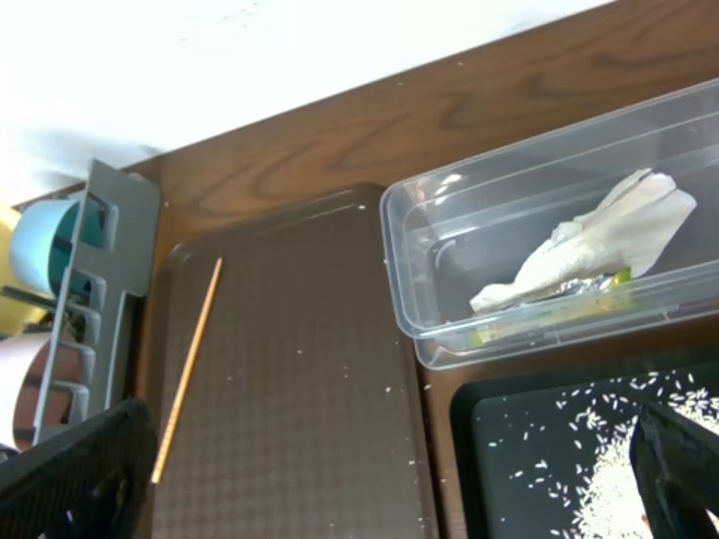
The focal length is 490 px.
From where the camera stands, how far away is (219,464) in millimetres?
476

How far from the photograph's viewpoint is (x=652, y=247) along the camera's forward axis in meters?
0.373

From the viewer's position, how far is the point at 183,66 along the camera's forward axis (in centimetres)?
55.7

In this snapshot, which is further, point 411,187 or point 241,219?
point 241,219

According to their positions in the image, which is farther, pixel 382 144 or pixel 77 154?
pixel 77 154

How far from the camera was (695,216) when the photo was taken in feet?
1.249

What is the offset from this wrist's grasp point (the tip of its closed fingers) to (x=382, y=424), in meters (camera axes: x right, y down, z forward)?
(0.016, 0.101, 0.331)

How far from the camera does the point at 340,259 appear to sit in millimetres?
506

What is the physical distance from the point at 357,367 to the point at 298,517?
0.138 metres

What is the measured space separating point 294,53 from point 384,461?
438mm

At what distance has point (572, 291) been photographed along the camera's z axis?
0.378m

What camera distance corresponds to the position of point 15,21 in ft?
1.646

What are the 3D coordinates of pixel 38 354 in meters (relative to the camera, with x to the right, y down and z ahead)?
(-0.297, 0.078, 0.465)

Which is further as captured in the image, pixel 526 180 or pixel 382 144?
pixel 382 144

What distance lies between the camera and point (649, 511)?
87 millimetres

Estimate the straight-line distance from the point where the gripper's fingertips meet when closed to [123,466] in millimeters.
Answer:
47

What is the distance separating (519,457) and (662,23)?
0.441 meters

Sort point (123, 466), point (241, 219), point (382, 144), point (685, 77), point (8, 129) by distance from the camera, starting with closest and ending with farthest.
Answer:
point (123, 466), point (685, 77), point (382, 144), point (241, 219), point (8, 129)

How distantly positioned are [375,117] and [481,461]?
38.5 cm

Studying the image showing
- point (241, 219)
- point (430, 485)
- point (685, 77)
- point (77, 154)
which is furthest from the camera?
point (77, 154)

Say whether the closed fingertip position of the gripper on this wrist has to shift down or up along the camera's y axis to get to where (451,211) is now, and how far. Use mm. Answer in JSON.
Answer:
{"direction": "up", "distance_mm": 87}

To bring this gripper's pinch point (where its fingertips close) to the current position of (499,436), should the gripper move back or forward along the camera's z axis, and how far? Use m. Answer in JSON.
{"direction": "forward", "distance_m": 0.290}

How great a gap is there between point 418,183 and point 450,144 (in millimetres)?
138

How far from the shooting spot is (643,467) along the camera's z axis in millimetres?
90

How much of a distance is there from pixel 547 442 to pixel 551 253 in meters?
0.148

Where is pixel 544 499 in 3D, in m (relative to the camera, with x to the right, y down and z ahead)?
(0.139, 0.172, 0.356)

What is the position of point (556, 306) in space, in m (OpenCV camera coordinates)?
(0.145, 0.027, 0.348)
